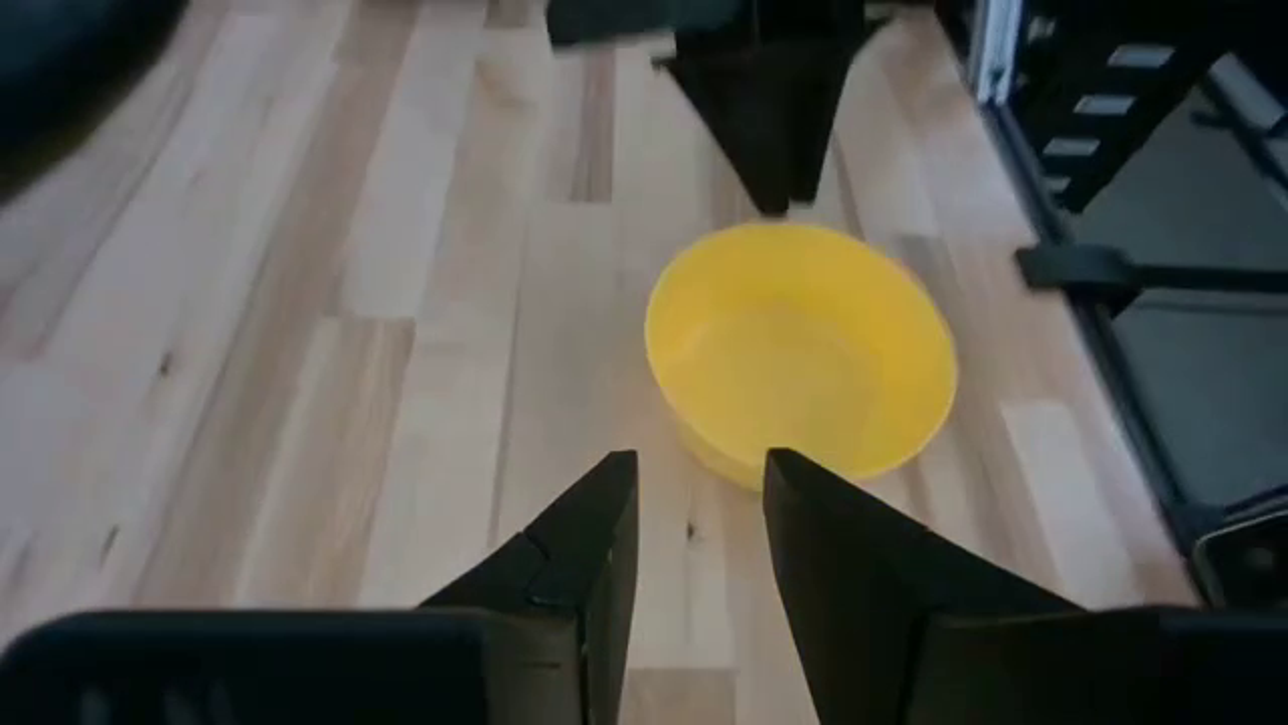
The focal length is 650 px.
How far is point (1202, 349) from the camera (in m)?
1.40
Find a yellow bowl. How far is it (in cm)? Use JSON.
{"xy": [801, 361], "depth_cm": 29.4}
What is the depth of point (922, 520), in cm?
26.1
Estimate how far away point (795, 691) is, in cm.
22.4
